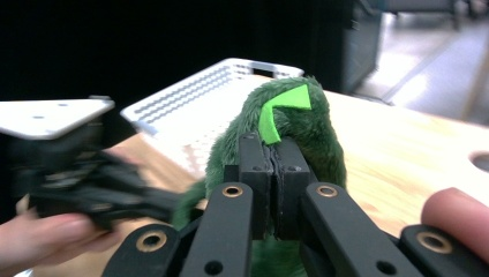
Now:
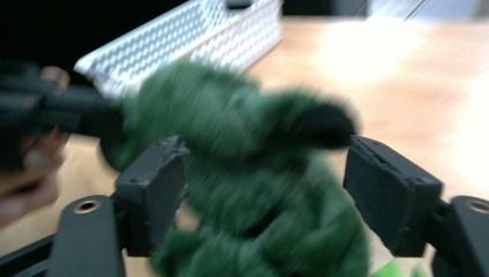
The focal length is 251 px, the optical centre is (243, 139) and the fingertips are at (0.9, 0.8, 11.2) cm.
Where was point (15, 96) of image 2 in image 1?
[119, 194]
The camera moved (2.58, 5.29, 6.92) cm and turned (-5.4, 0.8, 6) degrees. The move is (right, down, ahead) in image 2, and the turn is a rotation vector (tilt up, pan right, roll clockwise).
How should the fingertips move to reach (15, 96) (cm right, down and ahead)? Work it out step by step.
Same point in image 1: (119, 194)
Lens distortion: small
Corrected for the turn = (119, 194) rotated by (5.4, -0.8, -6) degrees = (122, 183)
Shift in x = 122 - 15 = 107 px
Pixels from centre = 122 - 243 = -121 px
Depth = (focal length · move right - pixels from centre · move ahead) / shift = (251 · 2.58 - (-121) · 6.92) / 107 = (647.58 - (-837.32)) / 107 = 1484.9 / 107 = 13.9 cm
Right of the camera ≈ -12.8 cm
Down from the camera ≈ -2.4 cm
Offset = (right, down, depth) - fingertips = (-12.8, -2.4, 13.9) - (0.9, 0.8, 11.2) = (-13.7, -3.2, 2.7) cm
Between the fingers? no
